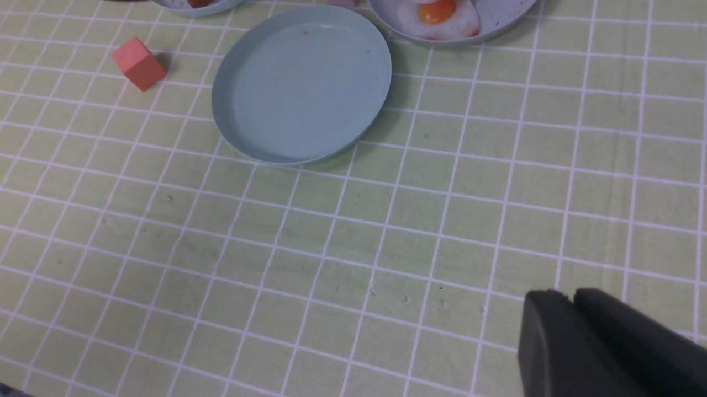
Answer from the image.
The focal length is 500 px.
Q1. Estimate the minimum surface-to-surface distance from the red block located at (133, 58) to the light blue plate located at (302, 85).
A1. Approx. 8 centimeters.

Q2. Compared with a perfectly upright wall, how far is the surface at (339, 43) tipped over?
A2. Approx. 87°.

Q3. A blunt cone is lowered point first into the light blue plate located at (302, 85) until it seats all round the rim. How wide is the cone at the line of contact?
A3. Approx. 17 centimeters.

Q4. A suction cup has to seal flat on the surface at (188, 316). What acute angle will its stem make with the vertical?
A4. Approx. 0°.

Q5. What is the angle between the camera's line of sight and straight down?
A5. Approx. 27°.

